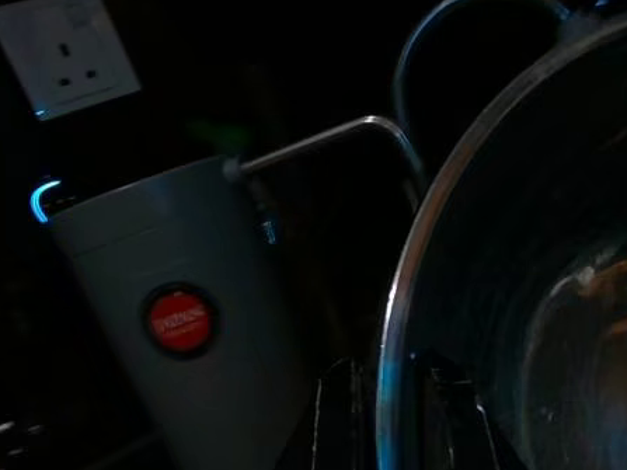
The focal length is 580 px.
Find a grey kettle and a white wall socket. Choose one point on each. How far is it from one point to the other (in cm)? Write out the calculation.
Grey kettle: at (190, 369), depth ~ 36.4 cm
White wall socket: at (63, 52), depth ~ 40.1 cm
Difference in the image plane ~ 23.9 cm
Depth difference = 40.1 - 36.4 = 3.7 cm
Distance = sqrt(difference in the image plane**2 + depth difference**2) = sqrt(23.9**2 + 3.7**2) = 24.2 cm
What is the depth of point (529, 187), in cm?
12.5
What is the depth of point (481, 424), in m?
0.082
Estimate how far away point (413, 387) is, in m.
0.094
